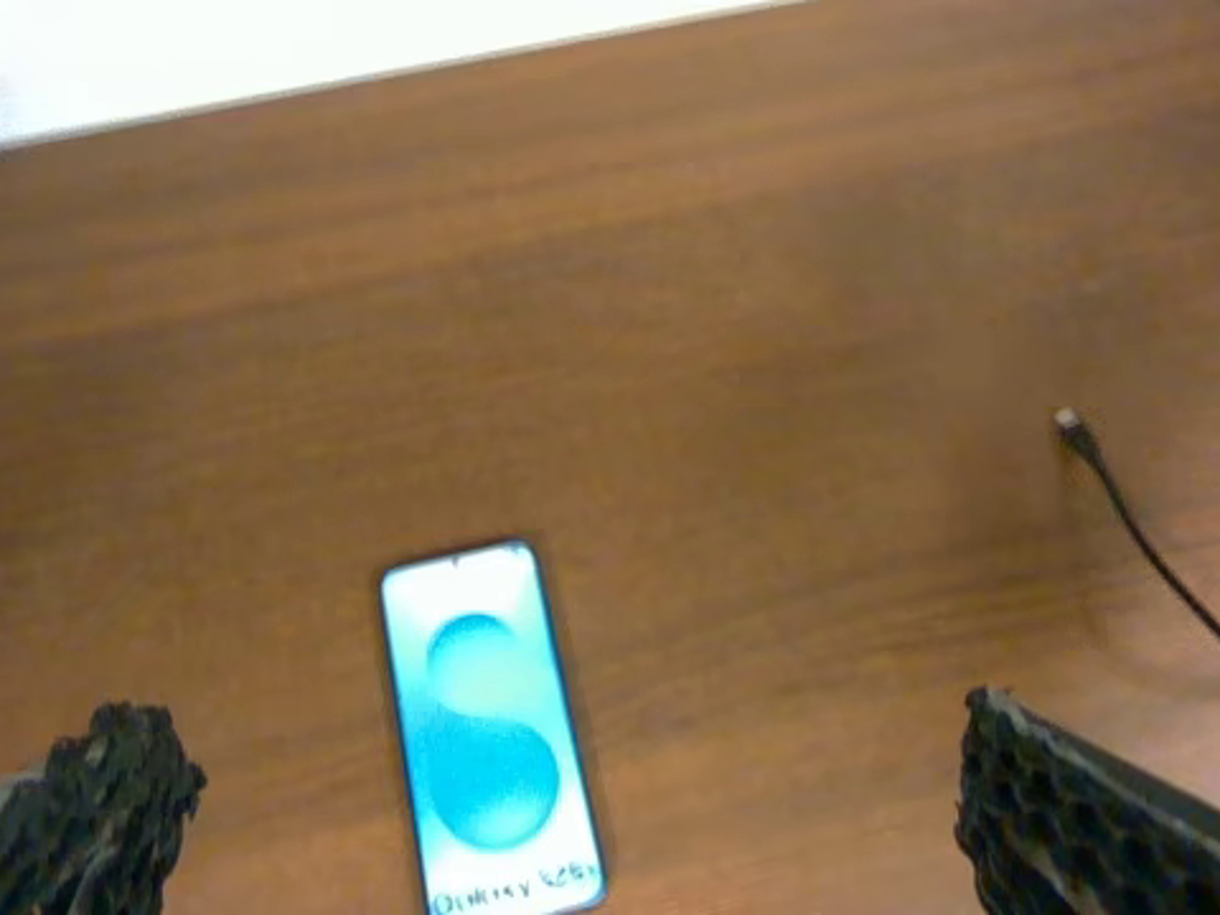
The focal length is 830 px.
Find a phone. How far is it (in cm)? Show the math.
Pixel: (507, 829)
Edges: (406, 752), (571, 721)
Size in pixels = √((571 - 406)² + (752 - 721)²) = 168 px
Real size ≈ 7.4 cm
Distance from the camera = focal length · real size / size in pixels = 830 · 7.4 / 168 = 36.6 cm
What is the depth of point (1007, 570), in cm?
39.5
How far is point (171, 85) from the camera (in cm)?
48.0
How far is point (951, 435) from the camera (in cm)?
42.4
